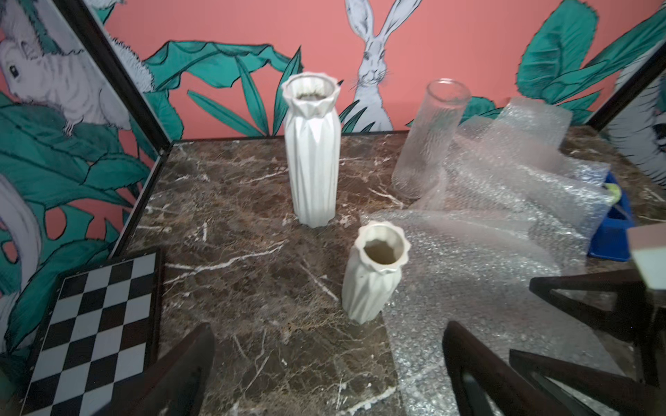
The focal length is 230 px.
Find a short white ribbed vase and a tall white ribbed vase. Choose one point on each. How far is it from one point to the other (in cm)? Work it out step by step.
Short white ribbed vase: at (375, 277), depth ≈ 23.0 cm
Tall white ribbed vase: at (311, 151), depth ≈ 30.4 cm
Gap in the image plane ≈ 14.8 cm
Depth gap = 30.4 - 23.0 = 7.4 cm
Total distance = √(gap in the image plane² + depth gap²) = √(14.8² + 7.4²) = 16.5 cm
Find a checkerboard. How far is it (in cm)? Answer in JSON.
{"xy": [97, 324], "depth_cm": 32.0}
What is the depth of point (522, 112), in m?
0.58
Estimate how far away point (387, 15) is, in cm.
45.6
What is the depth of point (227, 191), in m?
0.49
